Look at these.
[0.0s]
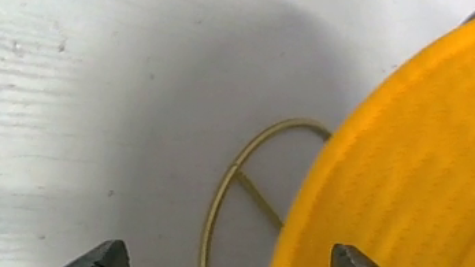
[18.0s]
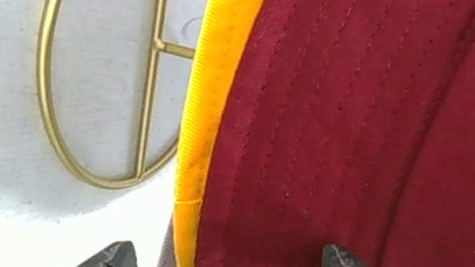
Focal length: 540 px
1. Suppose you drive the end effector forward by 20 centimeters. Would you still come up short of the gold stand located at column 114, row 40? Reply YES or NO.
NO
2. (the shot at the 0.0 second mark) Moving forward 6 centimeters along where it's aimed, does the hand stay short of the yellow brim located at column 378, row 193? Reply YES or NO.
NO
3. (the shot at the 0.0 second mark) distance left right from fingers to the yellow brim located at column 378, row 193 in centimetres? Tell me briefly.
I'd say 4.8 centimeters to the right.
